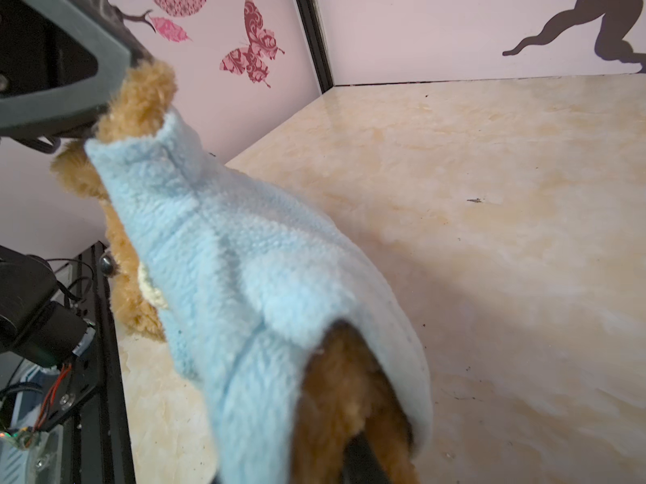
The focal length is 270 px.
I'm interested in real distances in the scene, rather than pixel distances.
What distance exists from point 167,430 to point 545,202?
0.42 m

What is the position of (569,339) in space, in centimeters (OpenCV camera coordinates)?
(17.0, 6.3, 20.9)

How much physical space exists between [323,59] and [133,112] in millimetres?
833

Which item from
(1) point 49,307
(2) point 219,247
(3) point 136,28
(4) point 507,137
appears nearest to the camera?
(2) point 219,247

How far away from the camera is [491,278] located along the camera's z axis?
0.26 metres

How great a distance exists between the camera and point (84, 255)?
54.0 cm

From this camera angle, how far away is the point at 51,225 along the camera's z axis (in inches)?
20.31

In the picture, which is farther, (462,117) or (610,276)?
(462,117)

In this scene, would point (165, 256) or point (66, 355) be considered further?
point (66, 355)

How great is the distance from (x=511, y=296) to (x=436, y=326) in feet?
0.21

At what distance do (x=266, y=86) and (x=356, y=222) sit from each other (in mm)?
550

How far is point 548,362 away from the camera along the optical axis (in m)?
0.20

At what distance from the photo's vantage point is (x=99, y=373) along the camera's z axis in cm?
29.9

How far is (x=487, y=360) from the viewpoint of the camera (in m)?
0.21

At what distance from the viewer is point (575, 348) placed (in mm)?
205

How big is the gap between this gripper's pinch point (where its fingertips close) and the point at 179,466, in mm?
209

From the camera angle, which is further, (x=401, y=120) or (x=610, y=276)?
(x=401, y=120)

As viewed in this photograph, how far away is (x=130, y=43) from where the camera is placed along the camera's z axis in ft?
0.26

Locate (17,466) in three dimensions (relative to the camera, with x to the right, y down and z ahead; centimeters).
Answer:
(-30.6, 21.2, 25.4)

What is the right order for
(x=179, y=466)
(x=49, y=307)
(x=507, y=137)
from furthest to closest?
1. (x=507, y=137)
2. (x=49, y=307)
3. (x=179, y=466)

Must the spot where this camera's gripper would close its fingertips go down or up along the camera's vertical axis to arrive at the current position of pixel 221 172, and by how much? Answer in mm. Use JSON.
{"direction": "up", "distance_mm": 69}

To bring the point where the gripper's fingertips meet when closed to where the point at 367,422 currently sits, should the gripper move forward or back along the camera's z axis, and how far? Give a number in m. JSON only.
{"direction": "back", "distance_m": 0.032}

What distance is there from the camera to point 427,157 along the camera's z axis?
1.325ft

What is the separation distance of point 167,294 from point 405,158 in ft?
1.34

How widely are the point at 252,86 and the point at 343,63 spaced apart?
261 millimetres

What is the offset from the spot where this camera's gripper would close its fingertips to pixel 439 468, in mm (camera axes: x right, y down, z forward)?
(81, 85, 86)

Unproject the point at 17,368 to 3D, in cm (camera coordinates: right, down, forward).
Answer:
(-43.4, 16.9, 35.4)
